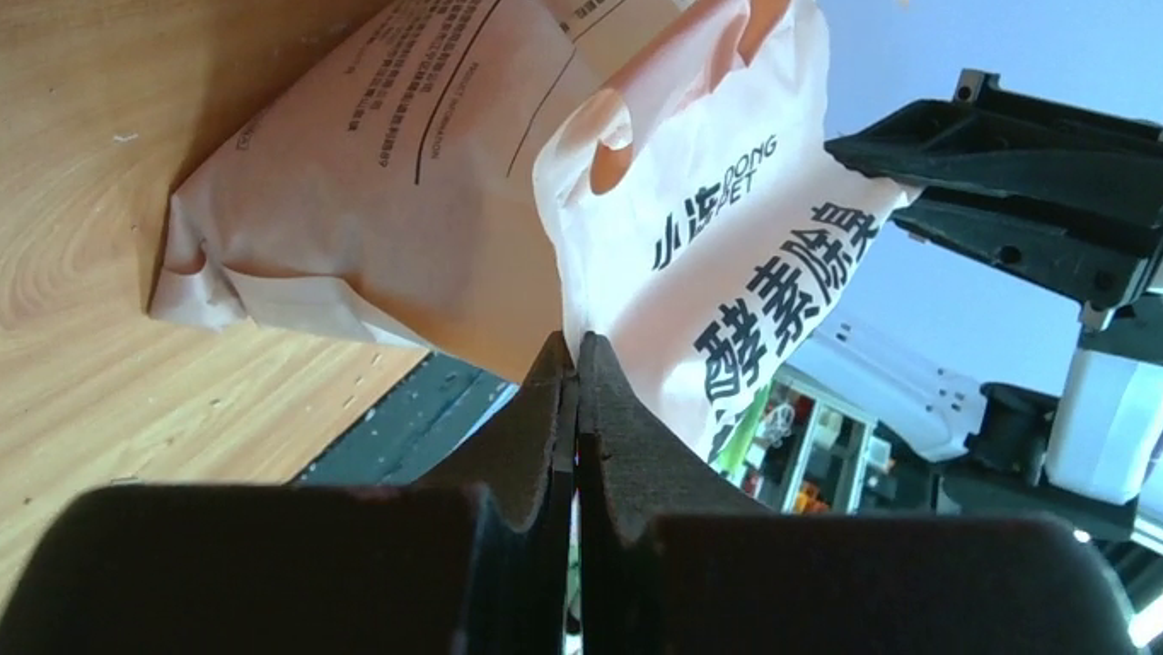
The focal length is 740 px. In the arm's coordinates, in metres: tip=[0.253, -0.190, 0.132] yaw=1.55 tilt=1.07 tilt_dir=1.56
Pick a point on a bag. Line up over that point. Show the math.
Bag: pixel (464, 198)
Going straight down, the gripper lands at: (128, 124)
Error right in the image ~ 0.030 m
Error up in the image ~ -0.013 m
Image right, in the arm's axes = (cos(yaw), sin(yaw)) = (cos(1.55), sin(1.55)) = (0.021, 1.000)
Image up, in the arm's axes = (-sin(yaw), cos(yaw)) = (-1.000, 0.021)
Move = error right * image right + error up * image up = 0.030 * (0.021, 1.000) + (-0.013) * (-1.000, 0.021) = (0.014, 0.030) m
New position = tip + move = (0.253, -0.190) + (0.014, 0.030) = (0.267, -0.160) m
Length of the move = sqrt(0.014**2 + 0.030**2) = 0.033 m
Lined up before the move (within 0.02 m)? 0.033 >= 0.02, so no
